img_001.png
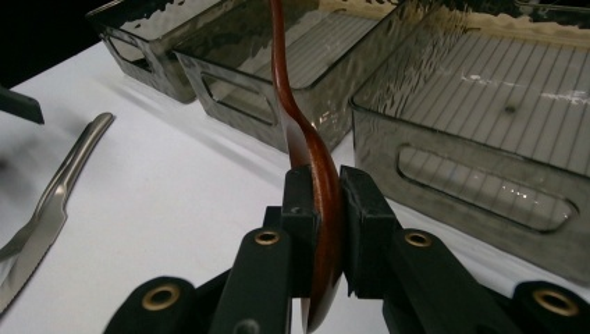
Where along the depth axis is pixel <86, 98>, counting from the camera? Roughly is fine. 0.39 m
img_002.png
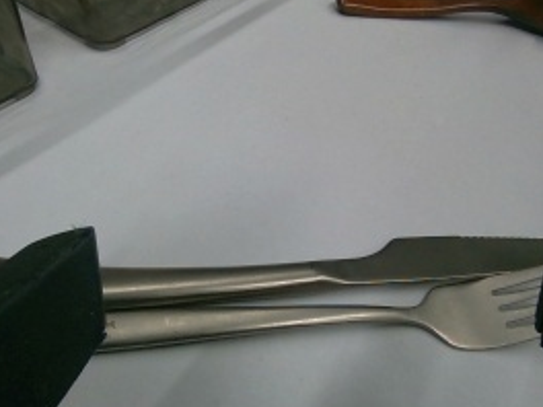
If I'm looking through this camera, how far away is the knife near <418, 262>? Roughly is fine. 0.15 m
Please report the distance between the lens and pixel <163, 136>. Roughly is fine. 0.18 m
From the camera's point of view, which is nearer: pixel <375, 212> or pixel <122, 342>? Pixel <122, 342>
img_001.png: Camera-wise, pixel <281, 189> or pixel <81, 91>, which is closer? Pixel <281, 189>
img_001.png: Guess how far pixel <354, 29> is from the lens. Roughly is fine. 0.38 m
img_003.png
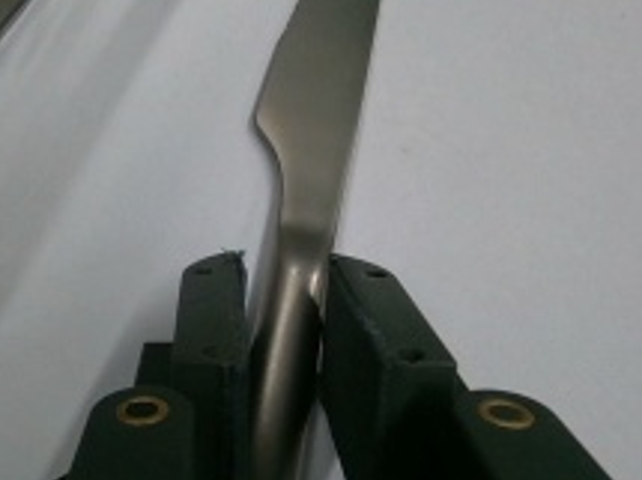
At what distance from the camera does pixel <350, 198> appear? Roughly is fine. 0.13 m
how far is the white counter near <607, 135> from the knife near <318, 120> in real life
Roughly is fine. 0.06 m
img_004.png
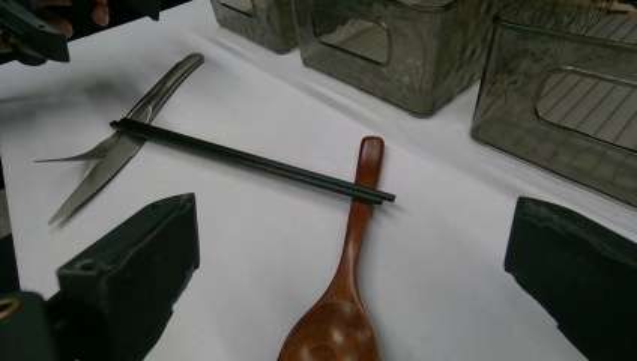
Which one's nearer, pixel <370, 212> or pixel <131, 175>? Pixel <370, 212>
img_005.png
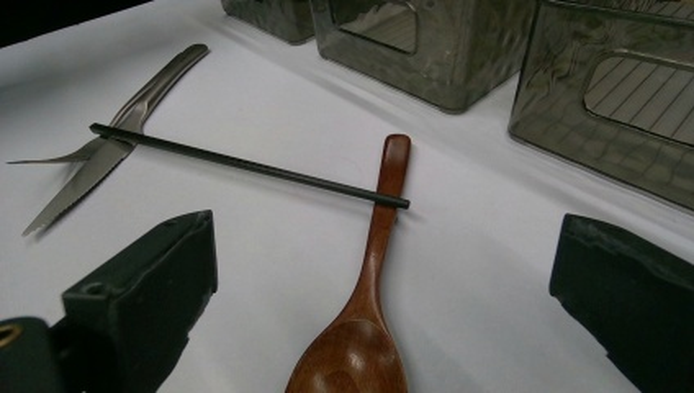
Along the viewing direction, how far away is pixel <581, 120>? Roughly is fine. 0.17 m
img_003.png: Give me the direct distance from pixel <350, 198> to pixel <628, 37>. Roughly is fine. 0.08 m
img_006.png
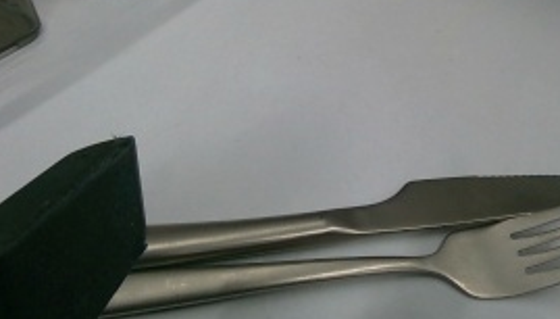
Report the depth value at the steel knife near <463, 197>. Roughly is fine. 0.15 m
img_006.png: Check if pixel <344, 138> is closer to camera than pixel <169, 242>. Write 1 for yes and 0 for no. 0
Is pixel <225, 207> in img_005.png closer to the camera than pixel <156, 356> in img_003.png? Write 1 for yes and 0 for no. 0
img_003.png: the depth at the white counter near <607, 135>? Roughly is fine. 0.15 m
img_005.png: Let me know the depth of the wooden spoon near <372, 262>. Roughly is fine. 0.15 m
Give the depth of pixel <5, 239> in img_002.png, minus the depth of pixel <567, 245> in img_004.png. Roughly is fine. 0.07 m
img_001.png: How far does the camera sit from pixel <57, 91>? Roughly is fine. 0.41 m
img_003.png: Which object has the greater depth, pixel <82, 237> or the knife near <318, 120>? The knife near <318, 120>
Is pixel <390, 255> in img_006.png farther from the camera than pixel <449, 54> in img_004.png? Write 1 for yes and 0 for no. 0
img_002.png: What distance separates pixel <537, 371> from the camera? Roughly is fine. 0.14 m
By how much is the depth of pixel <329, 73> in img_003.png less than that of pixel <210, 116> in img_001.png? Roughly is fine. 0.17 m
